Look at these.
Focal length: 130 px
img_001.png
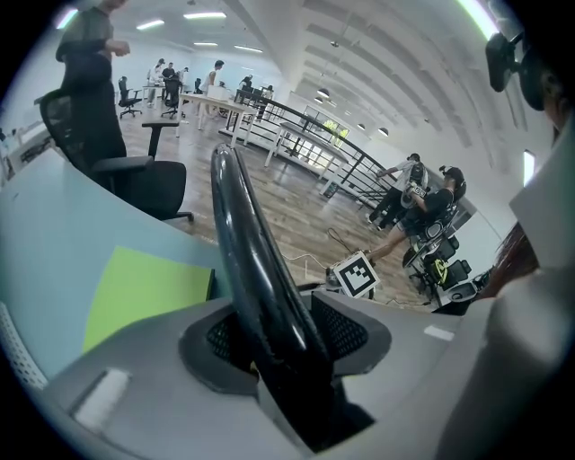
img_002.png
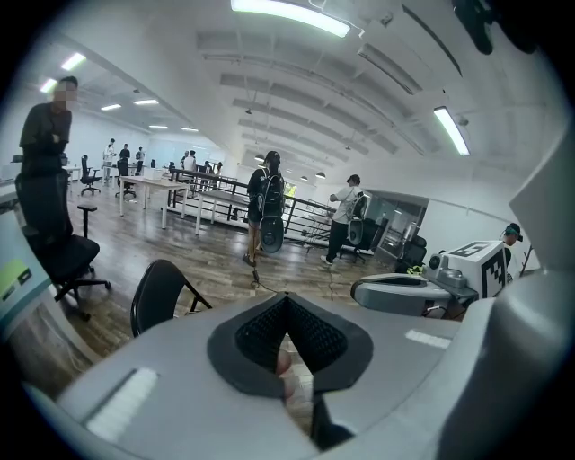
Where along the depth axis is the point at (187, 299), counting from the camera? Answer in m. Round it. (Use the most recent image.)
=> The point at (187, 299) sits about 1.0 m away.
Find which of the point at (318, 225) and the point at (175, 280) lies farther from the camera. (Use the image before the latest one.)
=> It would be the point at (318, 225).
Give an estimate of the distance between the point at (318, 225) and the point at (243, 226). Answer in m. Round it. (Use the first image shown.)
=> The distance is about 1.7 m.
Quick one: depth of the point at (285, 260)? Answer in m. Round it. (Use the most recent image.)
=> About 2.3 m.
